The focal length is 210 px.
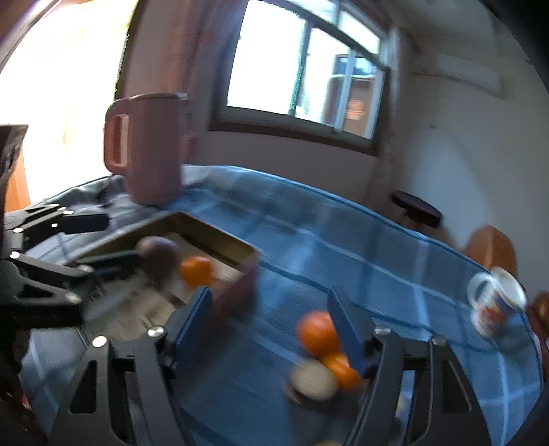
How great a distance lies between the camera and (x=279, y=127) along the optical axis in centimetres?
125.7

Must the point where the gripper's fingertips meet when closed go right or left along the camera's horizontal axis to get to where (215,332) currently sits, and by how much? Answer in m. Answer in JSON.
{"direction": "left", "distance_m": 0.051}

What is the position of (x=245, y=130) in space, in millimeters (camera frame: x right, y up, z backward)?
(-135, 630, -1151)

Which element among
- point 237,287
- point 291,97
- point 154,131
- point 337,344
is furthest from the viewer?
point 291,97

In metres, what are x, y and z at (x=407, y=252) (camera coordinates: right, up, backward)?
(0.251, -0.032, -0.317)

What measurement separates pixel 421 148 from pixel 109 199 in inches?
105.51

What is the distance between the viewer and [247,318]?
20.1 cm

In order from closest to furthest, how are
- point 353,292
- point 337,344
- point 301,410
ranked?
point 301,410 < point 337,344 < point 353,292

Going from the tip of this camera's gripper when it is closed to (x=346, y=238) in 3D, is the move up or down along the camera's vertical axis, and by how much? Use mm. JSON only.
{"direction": "up", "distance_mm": 30}

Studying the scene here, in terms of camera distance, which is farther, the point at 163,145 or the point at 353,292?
the point at 163,145

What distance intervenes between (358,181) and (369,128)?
0.622 meters

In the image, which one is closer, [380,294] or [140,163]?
[380,294]

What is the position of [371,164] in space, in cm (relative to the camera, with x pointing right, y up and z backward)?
(114.3, 78.2, -203.2)

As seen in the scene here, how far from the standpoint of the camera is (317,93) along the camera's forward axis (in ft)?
4.495

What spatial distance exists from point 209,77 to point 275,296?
1139 millimetres

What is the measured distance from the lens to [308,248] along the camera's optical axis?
31.7 cm

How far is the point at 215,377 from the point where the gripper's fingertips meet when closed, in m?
0.094

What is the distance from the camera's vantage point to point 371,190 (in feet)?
7.200

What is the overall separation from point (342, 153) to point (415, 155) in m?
1.056

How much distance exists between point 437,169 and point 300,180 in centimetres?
163.7

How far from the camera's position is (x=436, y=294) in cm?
26.7

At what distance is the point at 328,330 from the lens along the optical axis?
0.164 m

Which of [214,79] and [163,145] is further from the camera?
[214,79]

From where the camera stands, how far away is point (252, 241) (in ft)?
1.072

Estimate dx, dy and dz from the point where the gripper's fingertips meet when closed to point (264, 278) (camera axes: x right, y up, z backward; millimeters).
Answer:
(-6, -18, -130)

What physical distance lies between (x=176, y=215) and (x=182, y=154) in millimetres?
200

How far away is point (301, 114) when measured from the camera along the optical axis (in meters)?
1.407
